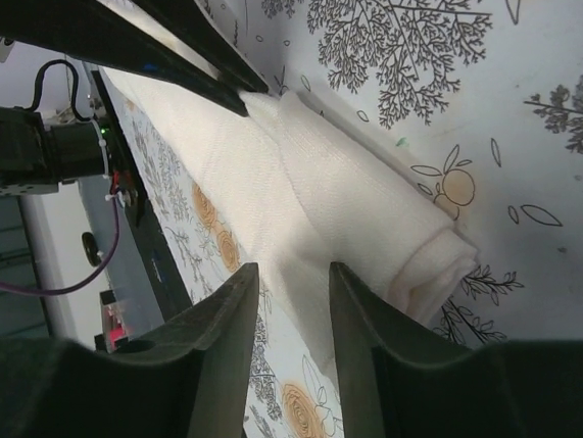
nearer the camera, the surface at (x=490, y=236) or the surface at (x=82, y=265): The surface at (x=490, y=236)
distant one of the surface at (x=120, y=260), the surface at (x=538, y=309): The surface at (x=120, y=260)
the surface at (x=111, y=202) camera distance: 0.584 meters
